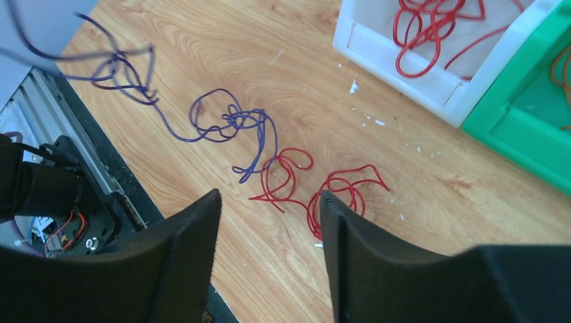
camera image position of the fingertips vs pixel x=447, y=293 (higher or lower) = Higher
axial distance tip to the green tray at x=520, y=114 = 46 mm
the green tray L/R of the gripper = Right
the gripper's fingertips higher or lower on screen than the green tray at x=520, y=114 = Lower
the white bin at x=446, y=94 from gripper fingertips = 138 mm
